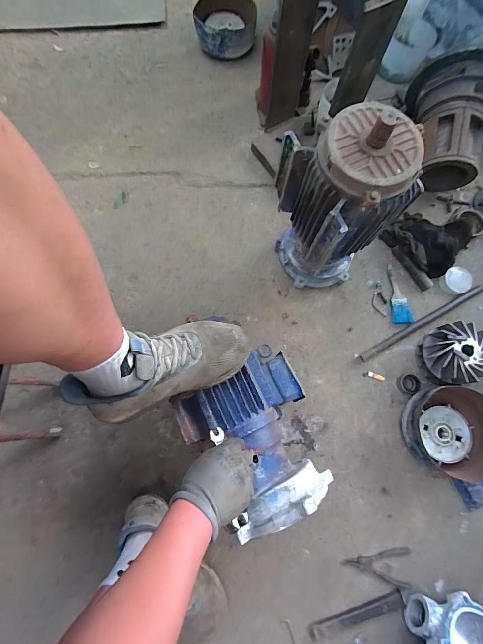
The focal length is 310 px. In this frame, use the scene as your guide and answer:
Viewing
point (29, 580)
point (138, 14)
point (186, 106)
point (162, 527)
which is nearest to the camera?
point (162, 527)

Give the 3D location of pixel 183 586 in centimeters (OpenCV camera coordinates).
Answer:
(-6.1, 27.8, 32.9)

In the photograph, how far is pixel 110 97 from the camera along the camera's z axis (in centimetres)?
97.2

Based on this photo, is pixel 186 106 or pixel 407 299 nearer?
pixel 407 299

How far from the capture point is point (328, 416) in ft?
2.400

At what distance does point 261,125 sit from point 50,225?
0.857 m

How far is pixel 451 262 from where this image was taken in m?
0.797

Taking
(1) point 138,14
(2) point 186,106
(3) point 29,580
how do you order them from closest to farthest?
(3) point 29,580, (2) point 186,106, (1) point 138,14

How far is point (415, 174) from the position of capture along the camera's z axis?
0.451 metres

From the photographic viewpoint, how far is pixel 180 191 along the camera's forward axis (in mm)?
857

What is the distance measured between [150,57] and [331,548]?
1.463 m

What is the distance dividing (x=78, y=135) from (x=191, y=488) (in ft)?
3.272

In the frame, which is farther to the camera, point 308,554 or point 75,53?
point 75,53

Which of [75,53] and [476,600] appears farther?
[75,53]

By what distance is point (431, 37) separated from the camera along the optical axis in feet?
2.893

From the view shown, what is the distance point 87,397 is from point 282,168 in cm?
50.1

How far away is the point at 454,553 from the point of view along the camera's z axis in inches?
26.59

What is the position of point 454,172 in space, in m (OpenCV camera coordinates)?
(0.528, -0.370, 0.776)

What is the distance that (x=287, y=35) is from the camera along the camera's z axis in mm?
663

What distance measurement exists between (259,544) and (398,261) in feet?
2.484

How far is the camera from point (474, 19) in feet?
3.031

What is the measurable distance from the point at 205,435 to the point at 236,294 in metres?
0.355

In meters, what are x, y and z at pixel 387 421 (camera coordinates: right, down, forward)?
(0.343, 0.233, 0.733)
